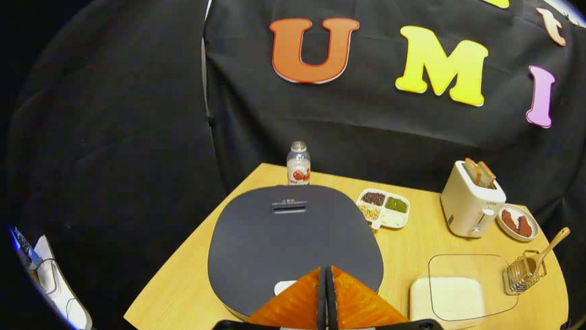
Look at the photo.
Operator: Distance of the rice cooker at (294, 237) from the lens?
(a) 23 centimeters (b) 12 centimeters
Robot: (a) 23 centimeters
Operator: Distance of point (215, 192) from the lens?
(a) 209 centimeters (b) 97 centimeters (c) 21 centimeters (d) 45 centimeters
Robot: (b) 97 centimeters
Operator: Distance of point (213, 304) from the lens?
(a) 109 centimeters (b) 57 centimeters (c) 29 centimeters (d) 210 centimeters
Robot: (c) 29 centimeters
